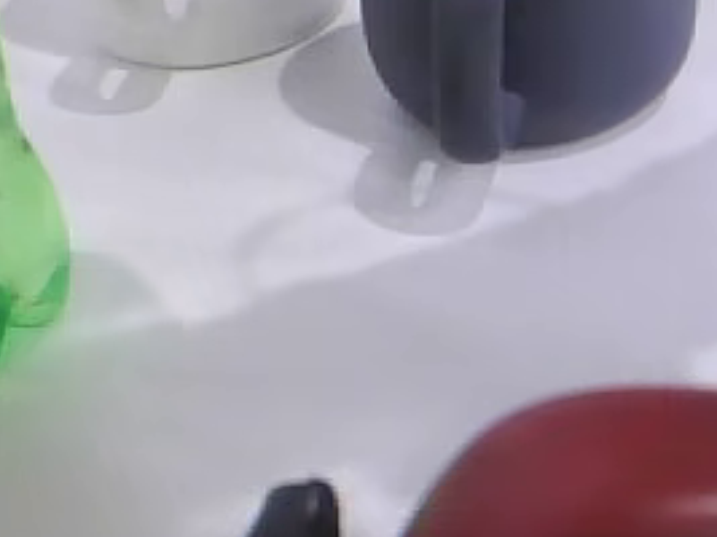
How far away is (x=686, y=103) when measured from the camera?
0.359m

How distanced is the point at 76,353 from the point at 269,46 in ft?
0.494

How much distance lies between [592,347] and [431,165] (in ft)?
0.285

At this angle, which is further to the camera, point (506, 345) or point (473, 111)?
point (473, 111)

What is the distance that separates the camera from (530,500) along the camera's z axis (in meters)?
0.078

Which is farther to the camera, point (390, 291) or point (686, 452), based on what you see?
point (390, 291)

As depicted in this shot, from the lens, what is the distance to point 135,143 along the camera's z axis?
1.241 feet

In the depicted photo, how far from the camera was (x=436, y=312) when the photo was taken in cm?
29.5

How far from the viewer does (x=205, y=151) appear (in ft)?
1.210

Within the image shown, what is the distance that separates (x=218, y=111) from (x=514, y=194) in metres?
0.102

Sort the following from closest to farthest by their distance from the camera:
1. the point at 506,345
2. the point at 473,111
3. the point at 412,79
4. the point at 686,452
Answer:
1. the point at 686,452
2. the point at 506,345
3. the point at 473,111
4. the point at 412,79

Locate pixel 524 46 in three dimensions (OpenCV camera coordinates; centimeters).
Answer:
(4.1, -5.4, 32.2)

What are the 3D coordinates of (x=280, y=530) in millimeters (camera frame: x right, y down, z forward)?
(-6, 21, 106)

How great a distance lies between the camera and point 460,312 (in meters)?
0.294

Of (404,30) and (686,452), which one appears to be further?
(404,30)

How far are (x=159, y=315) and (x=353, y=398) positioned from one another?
0.058 metres

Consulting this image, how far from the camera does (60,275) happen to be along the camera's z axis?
305 millimetres

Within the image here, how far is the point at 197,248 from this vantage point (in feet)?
1.077

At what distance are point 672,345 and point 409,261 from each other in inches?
2.63

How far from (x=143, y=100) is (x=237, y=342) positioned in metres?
0.131

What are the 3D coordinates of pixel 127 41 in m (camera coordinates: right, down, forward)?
(-0.073, -0.072, 0.415)

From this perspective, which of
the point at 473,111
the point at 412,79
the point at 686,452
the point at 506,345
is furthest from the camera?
the point at 412,79

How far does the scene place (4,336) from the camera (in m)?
0.294
